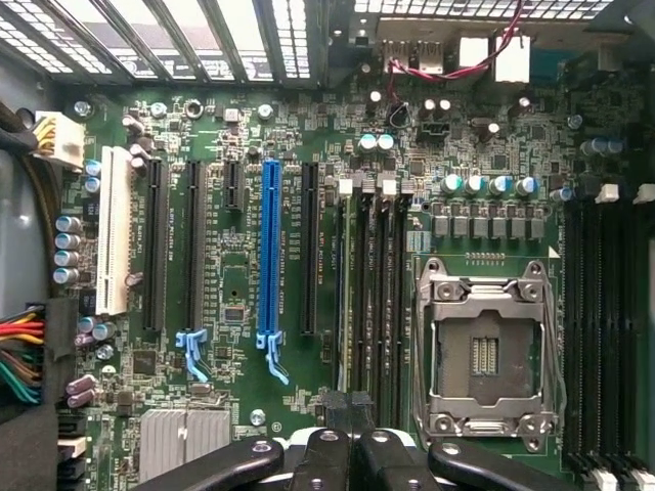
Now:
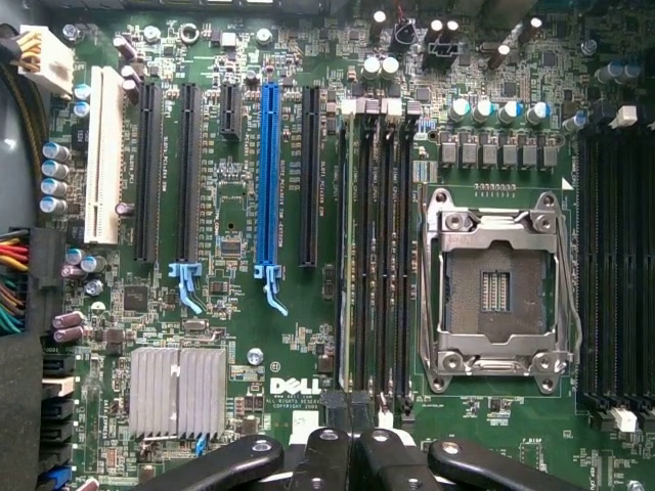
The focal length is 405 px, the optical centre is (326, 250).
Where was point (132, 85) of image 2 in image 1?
[140, 163]
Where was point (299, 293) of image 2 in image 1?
[299, 358]
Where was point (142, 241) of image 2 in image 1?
[150, 311]
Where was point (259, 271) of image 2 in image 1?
[261, 341]
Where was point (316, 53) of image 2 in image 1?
[315, 127]
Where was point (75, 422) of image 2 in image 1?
[87, 480]
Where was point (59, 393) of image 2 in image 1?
[73, 454]
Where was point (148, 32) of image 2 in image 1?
[155, 108]
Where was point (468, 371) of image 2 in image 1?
[458, 432]
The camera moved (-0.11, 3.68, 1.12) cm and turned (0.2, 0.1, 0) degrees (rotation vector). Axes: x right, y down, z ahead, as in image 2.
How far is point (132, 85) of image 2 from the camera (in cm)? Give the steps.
Match in image 1: (140, 163)
Lens distortion: small
Corrected for the turn = (140, 163) rotated by (-0.2, -0.1, 0) degrees = (139, 164)
Disparity in y = 164 − 85 = 79 px
Pixels from centre = 164 − 250 = -86 px
Depth = (focal length × move down − pixels from centre × move ahead) / disparity = (405 × 3.68 − (-86) × 1.12) / 79 = (1490.4 − (-96.32)) / 79 = 1586.72 / 79 = 20.1 cm
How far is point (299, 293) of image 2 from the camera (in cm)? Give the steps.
Match in image 1: (299, 358)
Lens distortion: small
Corrected for the turn = (299, 358) rotated by (-0.2, -0.1, 0) degrees = (298, 360)
Disparity in y = 360 − 293 = 67 px
Pixels from centre = 360 − 250 = 110 px
Depth = (focal length × move down − pixels from centre × move ahead) / disparity = (405 × 3.68 − 110 × 1.12) / 67 = (1490.4 − 123.2) / 67 = 1367.2 / 67 = 20.4 cm
